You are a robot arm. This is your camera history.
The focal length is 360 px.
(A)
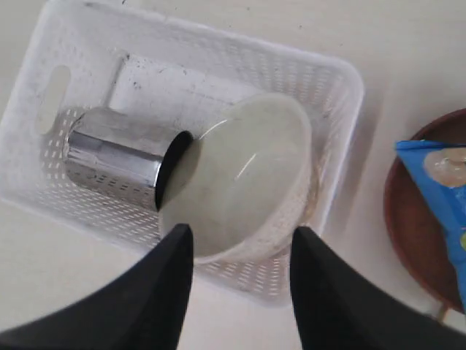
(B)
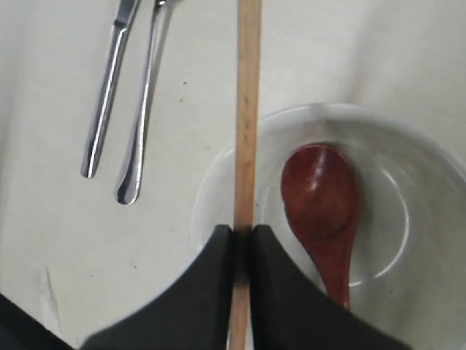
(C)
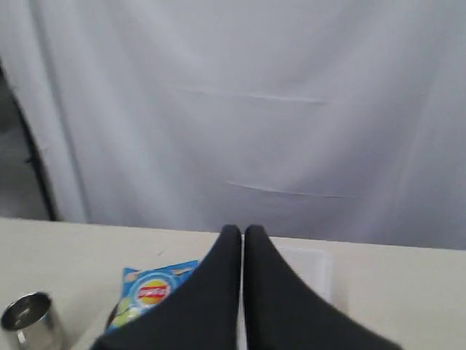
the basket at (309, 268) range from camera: 21.9 inches
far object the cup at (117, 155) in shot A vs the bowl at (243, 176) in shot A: The bowl
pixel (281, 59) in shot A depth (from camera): 8.7 inches
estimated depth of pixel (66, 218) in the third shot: 46.2 inches
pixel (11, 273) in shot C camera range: 27.5 inches
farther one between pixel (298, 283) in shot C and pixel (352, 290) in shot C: Pixel (352, 290) in shot C
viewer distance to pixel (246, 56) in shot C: 35.2 inches
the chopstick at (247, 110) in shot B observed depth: 4.5 inches
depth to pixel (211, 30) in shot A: 8.4 inches
